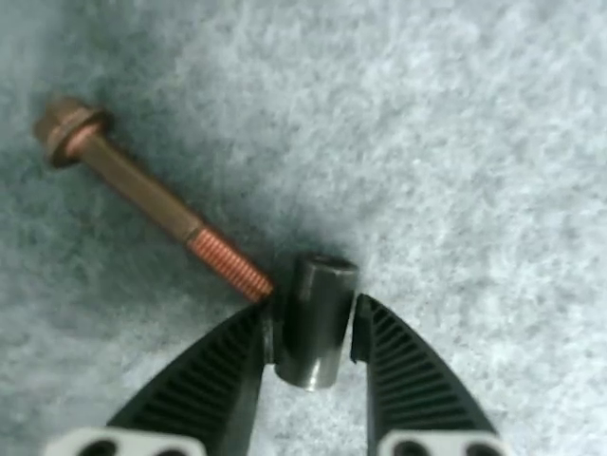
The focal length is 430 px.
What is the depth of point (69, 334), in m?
0.123
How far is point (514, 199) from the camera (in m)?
0.118
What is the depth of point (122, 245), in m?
0.119
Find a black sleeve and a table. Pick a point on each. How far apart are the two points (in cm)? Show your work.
Black sleeve: pixel (315, 356), depth ≈ 10.6 cm
Table: pixel (474, 142), depth ≈ 11.6 cm
Difference across the image ≈ 7.0 cm
Depth difference = 11.6 - 10.6 = 1.0 cm
Straight-line distance = √(difference across the image² + depth difference²) = √(7.0² + 1.0²) = 7.1 cm
